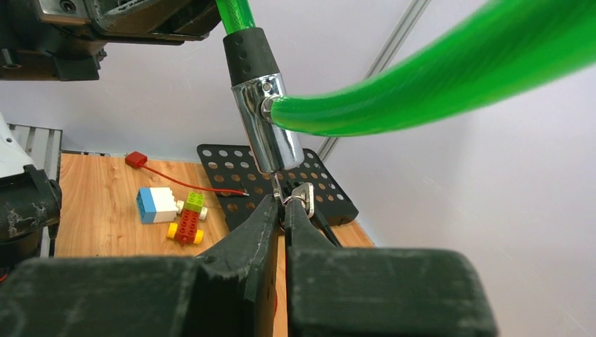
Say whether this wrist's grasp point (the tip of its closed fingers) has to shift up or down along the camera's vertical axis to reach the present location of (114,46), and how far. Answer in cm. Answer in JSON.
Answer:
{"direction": "up", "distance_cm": 25.0}

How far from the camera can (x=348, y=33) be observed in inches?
30.79

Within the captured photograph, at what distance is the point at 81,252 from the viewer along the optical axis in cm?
46.7

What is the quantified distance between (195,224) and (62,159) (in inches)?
11.49

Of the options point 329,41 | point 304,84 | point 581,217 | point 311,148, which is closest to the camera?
point 581,217

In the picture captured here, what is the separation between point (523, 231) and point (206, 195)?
66.3 centimetres

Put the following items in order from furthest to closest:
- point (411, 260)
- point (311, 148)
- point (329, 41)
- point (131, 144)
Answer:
point (311, 148)
point (329, 41)
point (131, 144)
point (411, 260)

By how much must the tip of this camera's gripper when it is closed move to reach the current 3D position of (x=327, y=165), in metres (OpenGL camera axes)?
(0.119, 0.023, -0.889)

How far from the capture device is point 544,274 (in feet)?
1.85

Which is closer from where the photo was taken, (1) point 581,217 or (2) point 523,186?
(1) point 581,217

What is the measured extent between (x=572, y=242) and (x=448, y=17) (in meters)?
0.56

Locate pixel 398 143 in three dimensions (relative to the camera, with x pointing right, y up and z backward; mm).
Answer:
(287, 64, -831)

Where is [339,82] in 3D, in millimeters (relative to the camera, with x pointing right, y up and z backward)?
(131, 246, -881)

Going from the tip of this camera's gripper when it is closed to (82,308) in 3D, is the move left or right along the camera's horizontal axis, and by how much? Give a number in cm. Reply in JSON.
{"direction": "left", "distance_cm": 1.6}

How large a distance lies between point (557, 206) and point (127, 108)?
2.919ft

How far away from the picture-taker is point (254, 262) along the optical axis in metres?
0.07

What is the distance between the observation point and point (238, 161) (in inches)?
30.10

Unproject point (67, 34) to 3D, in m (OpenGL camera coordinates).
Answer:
(-0.145, 0.085, -0.190)

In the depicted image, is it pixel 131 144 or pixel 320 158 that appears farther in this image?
pixel 320 158

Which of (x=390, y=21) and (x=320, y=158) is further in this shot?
(x=320, y=158)

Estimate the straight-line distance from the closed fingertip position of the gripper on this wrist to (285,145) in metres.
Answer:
0.04

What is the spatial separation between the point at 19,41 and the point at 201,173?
54.0 cm

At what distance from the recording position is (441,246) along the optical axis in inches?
28.21

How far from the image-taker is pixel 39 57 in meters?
0.22

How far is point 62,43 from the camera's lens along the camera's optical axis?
7.91 inches

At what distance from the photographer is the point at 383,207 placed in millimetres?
853

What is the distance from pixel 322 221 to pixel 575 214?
1.536 feet
